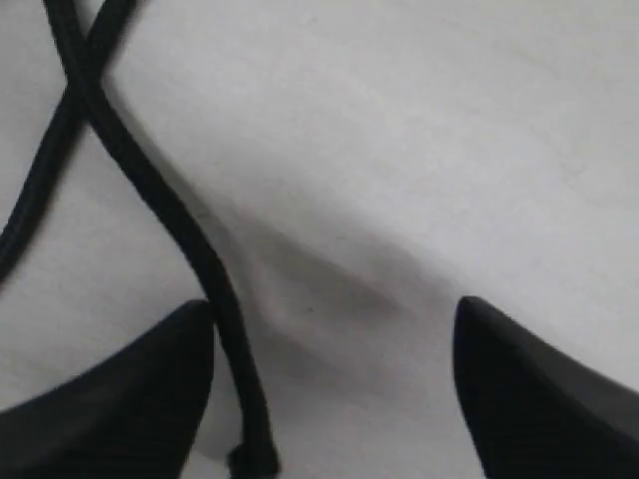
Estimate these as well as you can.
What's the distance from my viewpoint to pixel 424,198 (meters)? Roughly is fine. Around 0.15m.
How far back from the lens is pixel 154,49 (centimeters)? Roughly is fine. Looks like 13cm.
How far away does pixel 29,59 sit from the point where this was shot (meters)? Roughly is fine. The camera is 0.13m from pixel 29,59.
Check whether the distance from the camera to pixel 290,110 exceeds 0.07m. Yes.
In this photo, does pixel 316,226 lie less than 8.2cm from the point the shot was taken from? No.
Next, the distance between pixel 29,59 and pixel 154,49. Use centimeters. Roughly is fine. Estimated: 3cm.
